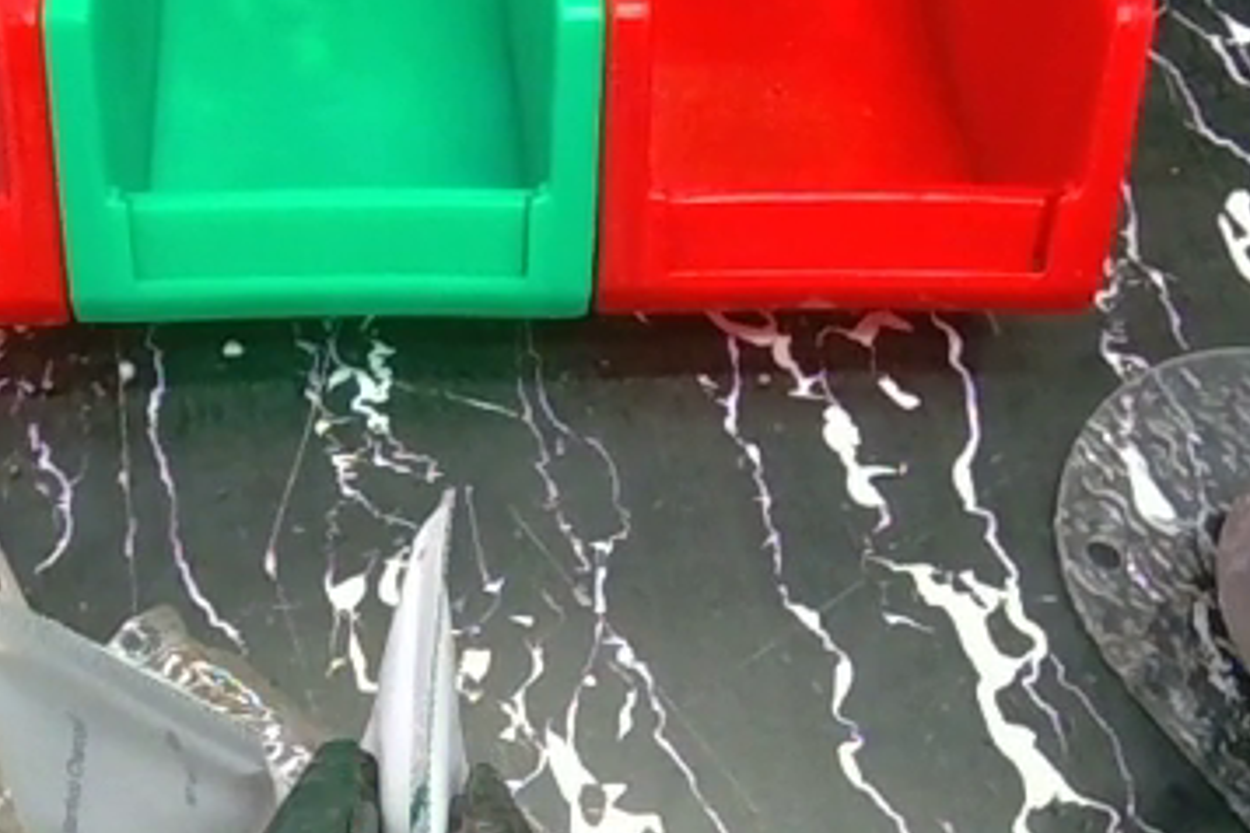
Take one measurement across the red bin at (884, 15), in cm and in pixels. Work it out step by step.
Actual size: about 11.9 cm
Edge pixels: (609, 37), (1148, 32)
Size in pixels = sqrt((1148 - 609)^2 + (37 - 32)^2) = 539 px
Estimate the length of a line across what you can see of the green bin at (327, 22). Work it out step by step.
Actual size: about 11.9 cm
Edge pixels: (47, 42), (603, 42)
Size in pixels = 603 - 47 = 556 px
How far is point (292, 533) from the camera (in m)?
0.356
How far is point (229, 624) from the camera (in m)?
0.346
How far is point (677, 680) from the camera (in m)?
0.342
